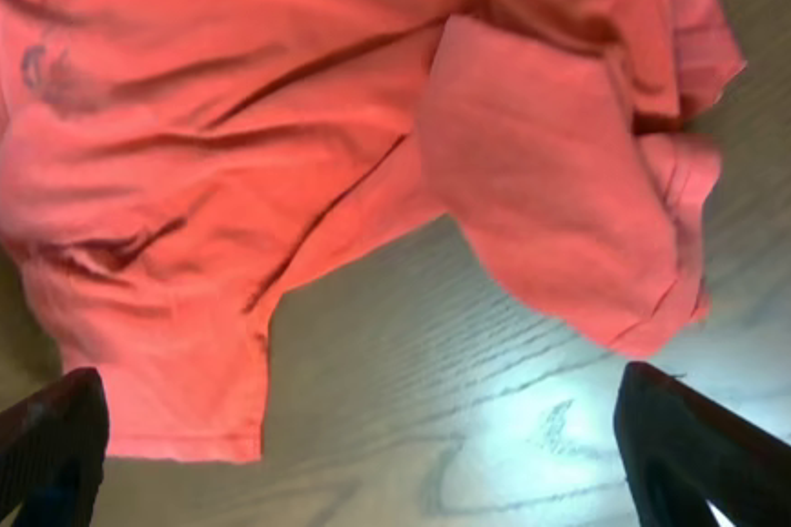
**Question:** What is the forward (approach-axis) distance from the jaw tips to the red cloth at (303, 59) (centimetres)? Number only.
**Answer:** 29.6

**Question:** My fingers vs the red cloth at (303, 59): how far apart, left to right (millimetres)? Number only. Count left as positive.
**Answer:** 35

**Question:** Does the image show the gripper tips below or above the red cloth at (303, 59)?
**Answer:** below

